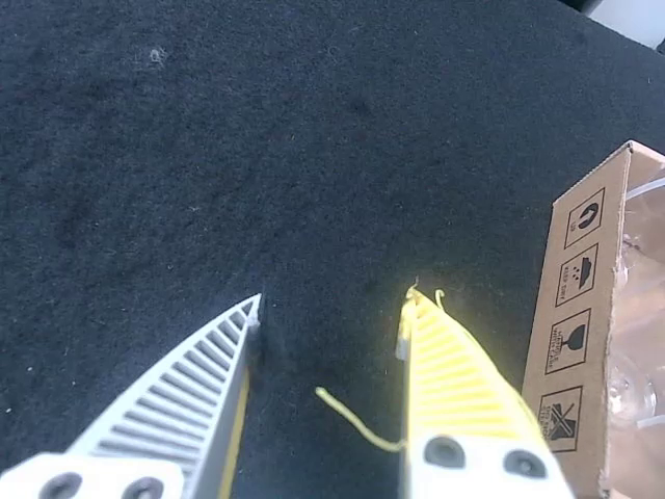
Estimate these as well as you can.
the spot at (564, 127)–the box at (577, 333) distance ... 14.7cm
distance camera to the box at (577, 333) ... 17.5cm
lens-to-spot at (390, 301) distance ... 20.1cm
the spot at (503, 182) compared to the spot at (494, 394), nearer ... the spot at (494, 394)
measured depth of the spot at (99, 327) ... 17.1cm
